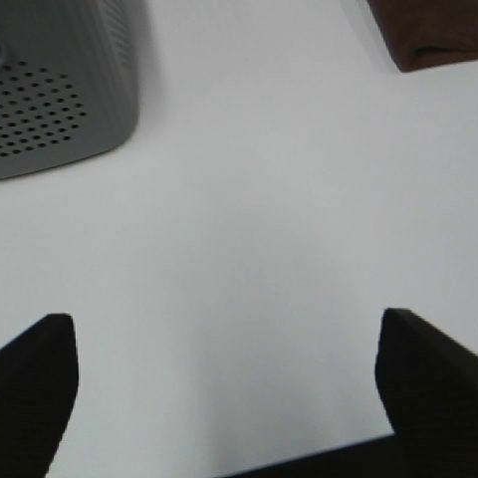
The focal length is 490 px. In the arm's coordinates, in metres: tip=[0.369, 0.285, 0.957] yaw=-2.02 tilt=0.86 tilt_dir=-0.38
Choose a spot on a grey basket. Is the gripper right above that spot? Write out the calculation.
Grey basket: pixel (46, 104)
Where the gripper would land: (245, 434)
Gap right in the image: about -0.146 m
Gap up in the image: about 0.222 m
Image right, in the arm's axes = (cos(yaw), sin(yaw)) = (cos(-2.02), sin(-2.02)) = (-0.434, -0.901)
Image up, in the arm's axes = (-sin(yaw), cos(yaw)) = (0.901, -0.434)
Move = gap right * image right + gap up * image up = -0.146 * (-0.434, -0.901) + 0.222 * (0.901, -0.434) = (0.263, 0.035) m
New position = tip + move = (0.369, 0.285) + (0.263, 0.035) = (0.632, 0.320) m
Length of the move = sqrt(0.263^2 + 0.035^2) = 0.265 m
Lined up (within 0.02 m)? 0.265 >= 0.02, so no
